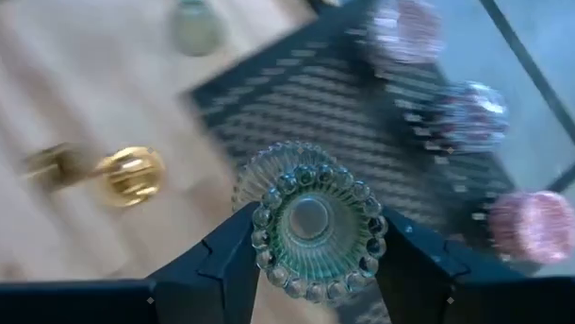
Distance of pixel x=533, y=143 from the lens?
149.7 cm

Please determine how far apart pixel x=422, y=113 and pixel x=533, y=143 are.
163.4 cm

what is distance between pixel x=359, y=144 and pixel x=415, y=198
7.1 cm

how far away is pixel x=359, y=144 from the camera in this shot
27.2 cm

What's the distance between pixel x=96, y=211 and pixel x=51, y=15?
23.8 cm

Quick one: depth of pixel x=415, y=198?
27.7 cm

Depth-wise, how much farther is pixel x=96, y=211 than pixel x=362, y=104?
7.5 cm

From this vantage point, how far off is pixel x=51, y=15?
36.0 cm

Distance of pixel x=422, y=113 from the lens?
28.6 cm

